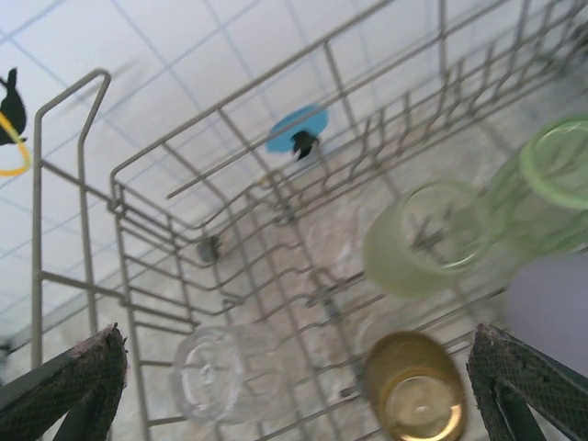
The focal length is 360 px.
Q1. which direction does the lilac cup at (551,294) need to be dragged to reach the amber cup at (413,386), right or left?
A1. left

Q2. If the gripper moves 70 millimeters forward, will its fingertips overshoot the lilac cup at (551,294)? Write 1 for yes and 0 for no.
A2. 0

Q3. In the direction the gripper is pointing, would moving 200 millimeters leave the fingertips short of the amber cup at (413,386)? Write 1 for yes and 0 for no.
A3. 0

